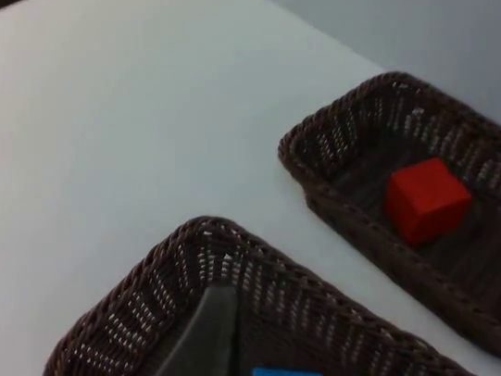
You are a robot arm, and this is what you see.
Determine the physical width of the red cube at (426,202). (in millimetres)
66 mm
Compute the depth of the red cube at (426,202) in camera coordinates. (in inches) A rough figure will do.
19 in
